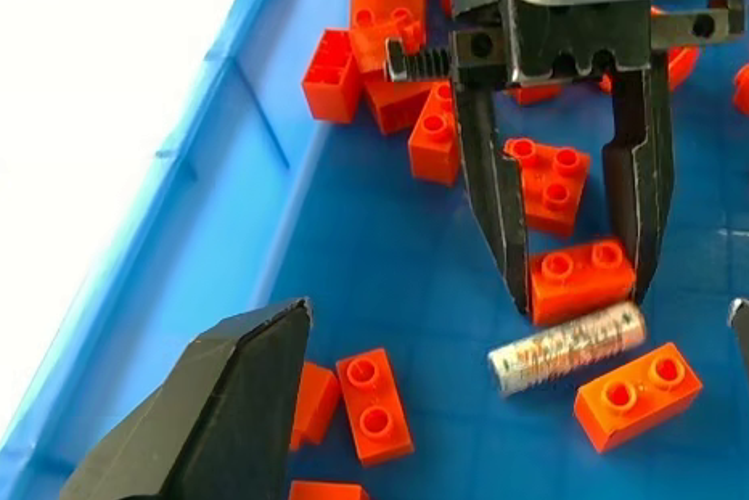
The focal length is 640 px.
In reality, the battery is 1.3cm wide.
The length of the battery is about 4.7cm.
